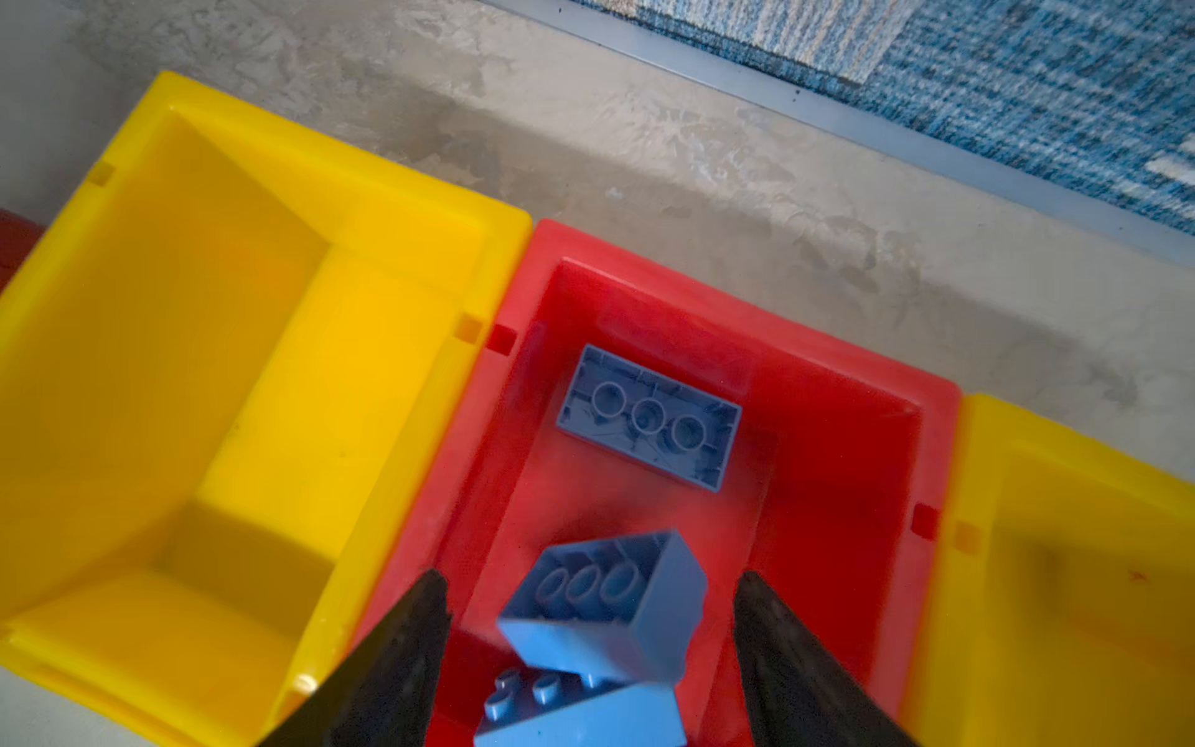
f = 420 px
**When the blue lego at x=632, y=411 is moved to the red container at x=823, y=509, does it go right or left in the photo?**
right

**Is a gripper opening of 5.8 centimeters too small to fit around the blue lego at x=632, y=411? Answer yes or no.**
no

